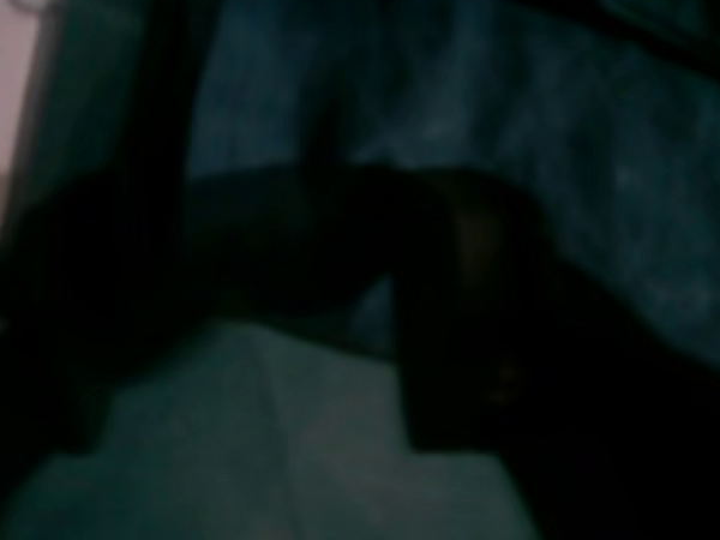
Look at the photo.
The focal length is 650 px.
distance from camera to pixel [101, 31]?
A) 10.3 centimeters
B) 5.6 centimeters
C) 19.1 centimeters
A
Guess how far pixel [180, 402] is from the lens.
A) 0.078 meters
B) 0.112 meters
B
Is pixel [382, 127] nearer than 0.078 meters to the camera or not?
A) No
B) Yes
A
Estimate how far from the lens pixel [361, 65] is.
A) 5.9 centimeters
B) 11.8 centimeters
B
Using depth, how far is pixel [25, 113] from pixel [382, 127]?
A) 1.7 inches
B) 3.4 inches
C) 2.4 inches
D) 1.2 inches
C
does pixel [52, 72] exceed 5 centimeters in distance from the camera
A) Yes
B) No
A
